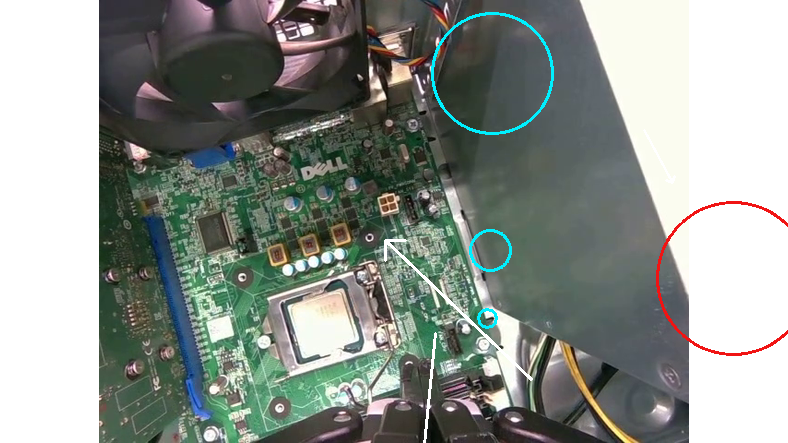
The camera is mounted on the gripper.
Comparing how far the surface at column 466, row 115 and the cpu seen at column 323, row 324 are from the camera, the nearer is the surface at column 466, row 115.
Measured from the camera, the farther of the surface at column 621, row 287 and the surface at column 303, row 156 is the surface at column 303, row 156.
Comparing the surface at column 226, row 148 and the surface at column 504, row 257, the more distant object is the surface at column 226, row 148.
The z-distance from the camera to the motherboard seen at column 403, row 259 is 208 mm.
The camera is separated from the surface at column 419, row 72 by 217 mm.
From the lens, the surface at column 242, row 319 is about 203 mm away.
